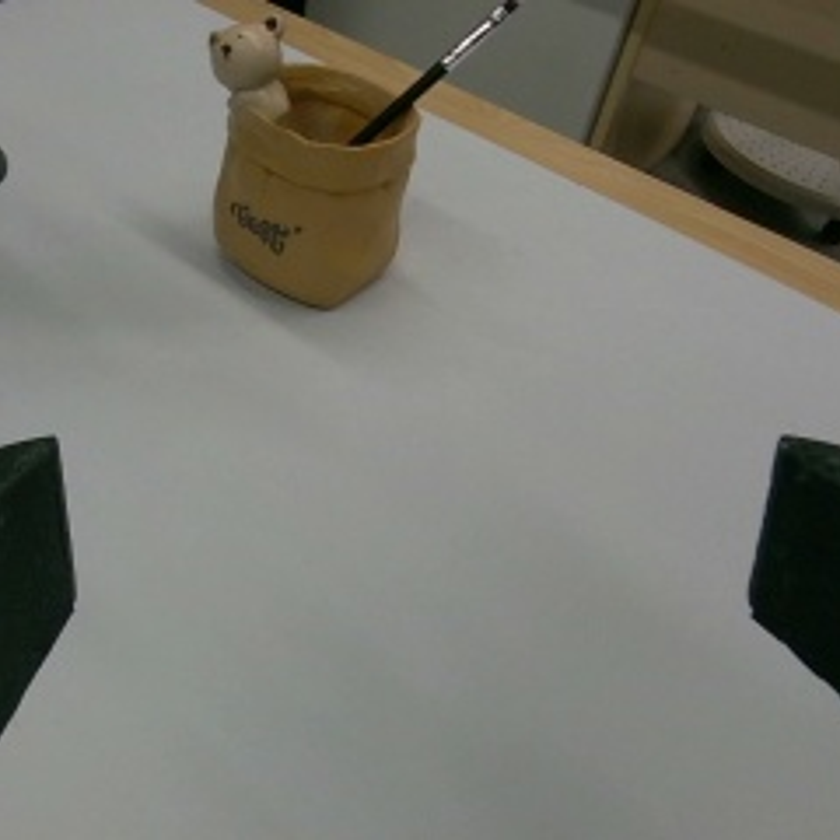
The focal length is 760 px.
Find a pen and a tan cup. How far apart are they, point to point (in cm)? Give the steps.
Pen: at (474, 40), depth ≈ 30.3 cm
Tan cup: at (309, 194), depth ≈ 29.7 cm
Gap in the image plane ≈ 9.2 cm
Depth gap = 30.3 - 29.7 = 0.6 cm
Distance = √(gap in the image plane² + depth gap²) = √(9.2² + 0.6²) = 9.2 cm
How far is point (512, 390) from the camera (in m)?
0.315
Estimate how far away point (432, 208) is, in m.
0.409
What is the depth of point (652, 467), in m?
0.294
